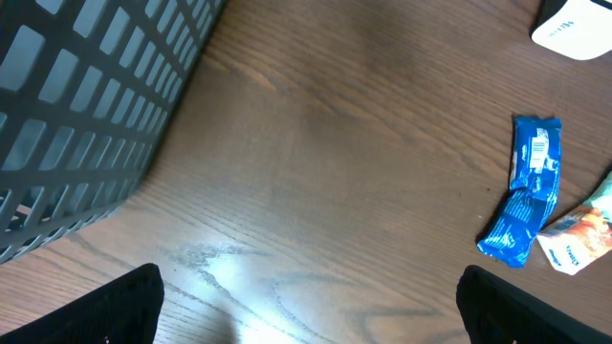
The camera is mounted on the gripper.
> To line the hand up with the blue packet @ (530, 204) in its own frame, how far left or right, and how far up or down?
268 mm right, then 126 mm down
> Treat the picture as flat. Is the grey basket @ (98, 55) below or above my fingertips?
above
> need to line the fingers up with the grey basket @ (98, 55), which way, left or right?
left
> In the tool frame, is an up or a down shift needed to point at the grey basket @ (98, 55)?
up
